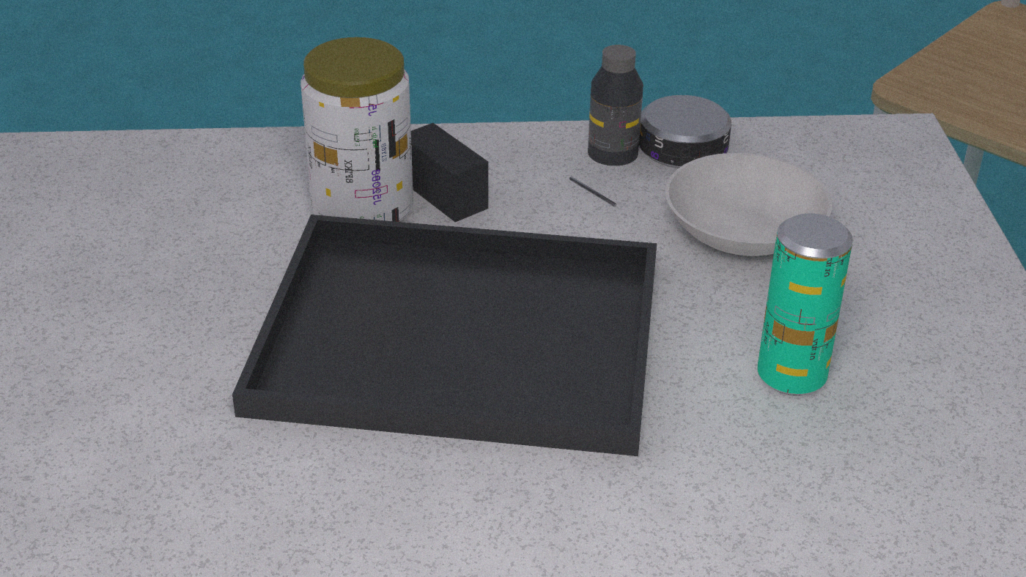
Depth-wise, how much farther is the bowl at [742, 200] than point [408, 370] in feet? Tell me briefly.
Looks like 0.6 ft.

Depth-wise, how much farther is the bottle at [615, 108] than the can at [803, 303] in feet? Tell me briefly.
Looks like 0.9 ft.

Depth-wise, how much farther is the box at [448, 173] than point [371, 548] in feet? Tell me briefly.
Looks like 0.9 ft.

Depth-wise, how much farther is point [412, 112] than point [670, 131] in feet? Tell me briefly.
Looks like 5.2 ft.

